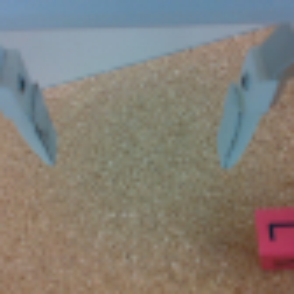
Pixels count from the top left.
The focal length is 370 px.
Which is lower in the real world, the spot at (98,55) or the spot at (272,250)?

spot at (98,55)

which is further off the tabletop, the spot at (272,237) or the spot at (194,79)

spot at (272,237)

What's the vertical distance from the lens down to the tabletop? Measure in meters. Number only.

0.290

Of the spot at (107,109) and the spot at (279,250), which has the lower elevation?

spot at (107,109)

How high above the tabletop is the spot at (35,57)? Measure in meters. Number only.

0.031

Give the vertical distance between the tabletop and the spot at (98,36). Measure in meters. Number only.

0.034

